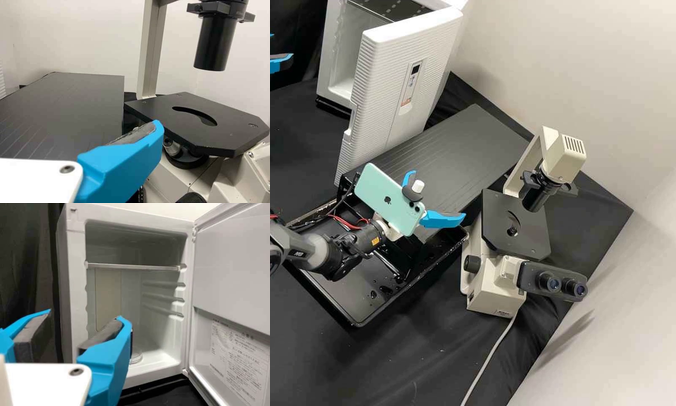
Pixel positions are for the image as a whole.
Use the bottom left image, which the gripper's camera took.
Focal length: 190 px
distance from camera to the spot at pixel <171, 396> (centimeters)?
The spot at pixel <171, 396> appears at a camera distance of 49.4 cm.
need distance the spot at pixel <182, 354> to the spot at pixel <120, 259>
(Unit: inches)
In the real scene, the spot at pixel <182, 354> and the spot at pixel <120, 259> are separated by 14.9 in, point to point.
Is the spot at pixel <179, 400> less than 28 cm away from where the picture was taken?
No.
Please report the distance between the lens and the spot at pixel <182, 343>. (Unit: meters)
In this image, the depth of the spot at pixel <182, 343> is roughly 0.555 m.
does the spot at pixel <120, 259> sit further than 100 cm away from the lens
No.
